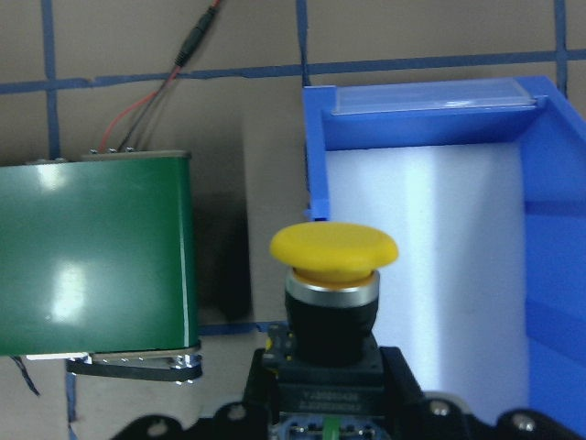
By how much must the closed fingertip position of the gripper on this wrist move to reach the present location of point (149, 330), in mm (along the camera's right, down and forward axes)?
(-125, 27, 172)

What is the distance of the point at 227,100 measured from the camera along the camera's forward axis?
0.39 meters

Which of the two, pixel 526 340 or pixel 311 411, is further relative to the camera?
pixel 526 340

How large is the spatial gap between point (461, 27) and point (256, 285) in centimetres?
30.3

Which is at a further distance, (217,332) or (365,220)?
(217,332)

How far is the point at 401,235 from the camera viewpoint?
366mm

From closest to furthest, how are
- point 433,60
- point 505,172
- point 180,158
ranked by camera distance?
1. point 180,158
2. point 505,172
3. point 433,60

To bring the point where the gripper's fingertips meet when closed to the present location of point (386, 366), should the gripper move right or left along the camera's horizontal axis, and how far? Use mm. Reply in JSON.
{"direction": "right", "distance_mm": 19}

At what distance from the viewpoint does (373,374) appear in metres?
0.13

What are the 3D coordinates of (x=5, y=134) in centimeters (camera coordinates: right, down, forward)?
(-26.9, -8.1, 39.4)

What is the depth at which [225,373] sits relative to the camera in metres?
0.41

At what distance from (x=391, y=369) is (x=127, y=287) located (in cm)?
25.3

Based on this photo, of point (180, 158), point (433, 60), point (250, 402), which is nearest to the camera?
point (250, 402)

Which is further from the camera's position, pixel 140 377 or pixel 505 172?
pixel 505 172

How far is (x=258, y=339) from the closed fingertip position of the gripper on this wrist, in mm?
252

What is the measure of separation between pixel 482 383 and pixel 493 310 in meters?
0.07

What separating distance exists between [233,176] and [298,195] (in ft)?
0.20

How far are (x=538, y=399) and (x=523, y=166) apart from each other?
0.649ft

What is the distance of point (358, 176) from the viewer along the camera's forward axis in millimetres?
364

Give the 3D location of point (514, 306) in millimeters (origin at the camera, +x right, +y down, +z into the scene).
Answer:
(191, 74, 369)

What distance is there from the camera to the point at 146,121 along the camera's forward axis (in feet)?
1.29

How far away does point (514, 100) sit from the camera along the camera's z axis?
1.074 ft

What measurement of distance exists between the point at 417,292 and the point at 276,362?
259 mm

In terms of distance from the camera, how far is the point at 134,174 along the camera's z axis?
1.078 feet

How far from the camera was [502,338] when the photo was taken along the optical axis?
1.216 ft

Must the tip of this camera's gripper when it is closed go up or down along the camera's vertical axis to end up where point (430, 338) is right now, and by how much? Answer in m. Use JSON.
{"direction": "down", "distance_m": 0.045}

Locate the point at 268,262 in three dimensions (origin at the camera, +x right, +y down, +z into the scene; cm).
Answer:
(-2.4, 3.8, 39.9)
